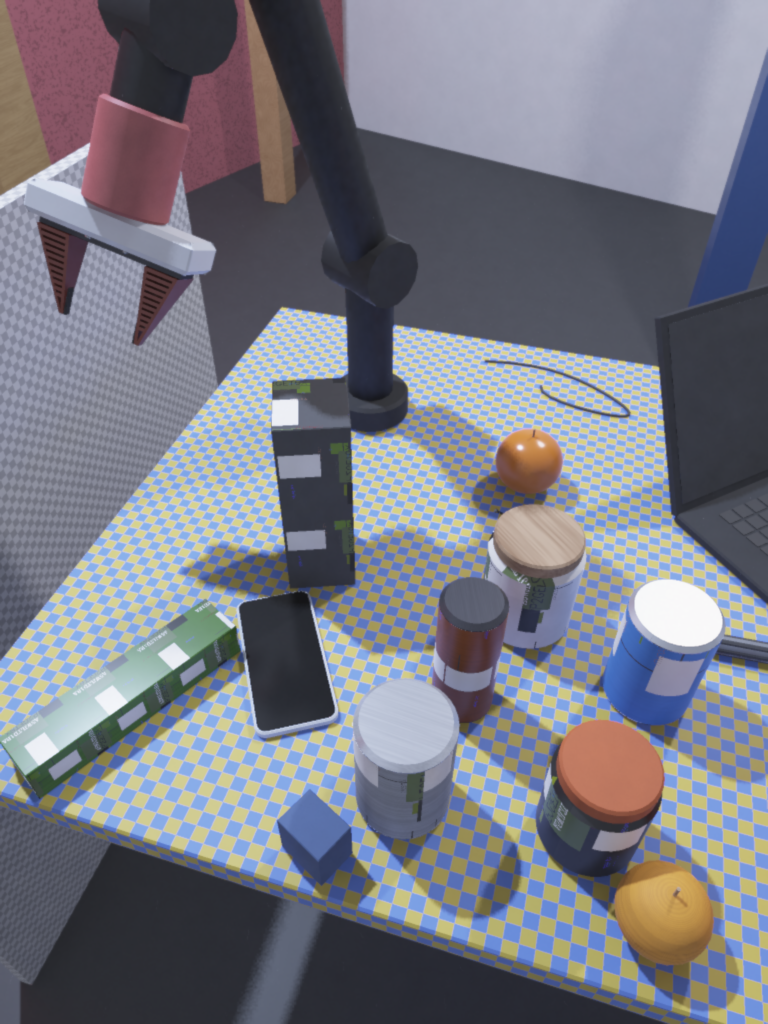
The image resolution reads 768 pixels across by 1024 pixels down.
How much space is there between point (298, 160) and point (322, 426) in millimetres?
3368

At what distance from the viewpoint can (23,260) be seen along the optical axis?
0.816m

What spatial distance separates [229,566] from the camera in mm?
781

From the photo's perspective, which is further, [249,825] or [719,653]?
[719,653]

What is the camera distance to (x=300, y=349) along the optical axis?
3.539 ft

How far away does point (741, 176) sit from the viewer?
1.835 meters

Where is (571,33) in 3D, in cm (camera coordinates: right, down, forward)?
(75.7, -193.2, 309.8)

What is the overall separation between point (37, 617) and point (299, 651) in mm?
258

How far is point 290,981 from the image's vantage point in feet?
3.730

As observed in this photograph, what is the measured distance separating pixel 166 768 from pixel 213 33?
56.5 cm

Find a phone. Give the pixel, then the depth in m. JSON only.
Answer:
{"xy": [285, 665], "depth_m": 0.684}

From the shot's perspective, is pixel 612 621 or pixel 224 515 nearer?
pixel 612 621

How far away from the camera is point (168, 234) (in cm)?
60.7

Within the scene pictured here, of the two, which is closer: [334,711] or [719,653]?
[334,711]

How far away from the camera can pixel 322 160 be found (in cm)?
70.8

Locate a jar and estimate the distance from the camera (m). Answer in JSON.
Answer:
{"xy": [536, 571], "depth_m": 0.636}

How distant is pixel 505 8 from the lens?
3.190 metres

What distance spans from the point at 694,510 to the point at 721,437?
83 mm

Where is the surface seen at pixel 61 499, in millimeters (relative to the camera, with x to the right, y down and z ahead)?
(-405, -16, 964)
